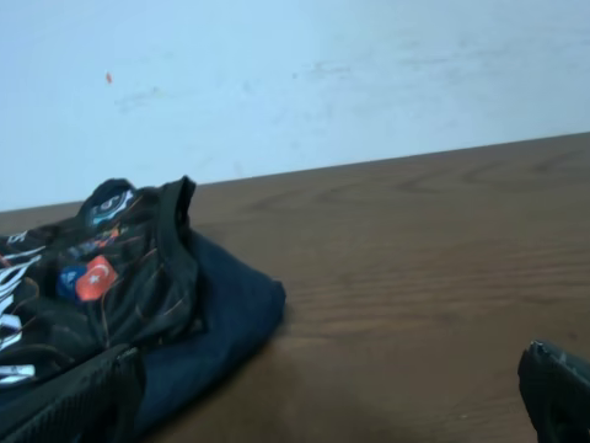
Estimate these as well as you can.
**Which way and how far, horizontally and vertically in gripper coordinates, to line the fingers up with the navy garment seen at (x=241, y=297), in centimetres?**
Left: 6.7 cm; down: 10.5 cm

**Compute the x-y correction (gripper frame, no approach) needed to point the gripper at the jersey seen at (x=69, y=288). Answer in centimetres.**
Left: 16.7 cm; down: 7.7 cm

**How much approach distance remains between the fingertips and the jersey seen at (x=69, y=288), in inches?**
5.4 in

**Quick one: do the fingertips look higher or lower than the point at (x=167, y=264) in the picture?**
Lower

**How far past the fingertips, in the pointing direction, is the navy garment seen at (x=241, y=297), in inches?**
6.6 in

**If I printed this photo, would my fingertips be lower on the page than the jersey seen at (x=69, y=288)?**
Yes

